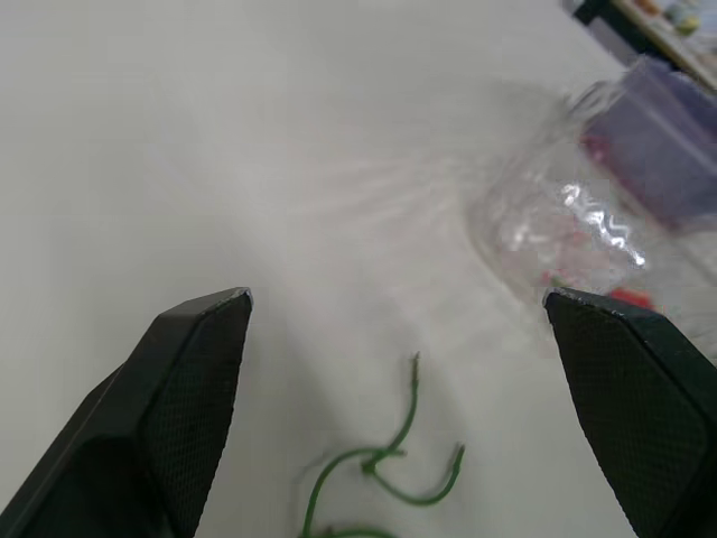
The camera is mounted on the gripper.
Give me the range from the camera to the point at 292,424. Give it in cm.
~13.1cm
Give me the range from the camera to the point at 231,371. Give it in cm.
~8.2cm
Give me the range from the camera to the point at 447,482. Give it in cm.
~14.6cm
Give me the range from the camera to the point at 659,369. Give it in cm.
~6.4cm
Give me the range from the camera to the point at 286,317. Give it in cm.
~15.2cm
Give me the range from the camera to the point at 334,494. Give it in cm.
~12.6cm
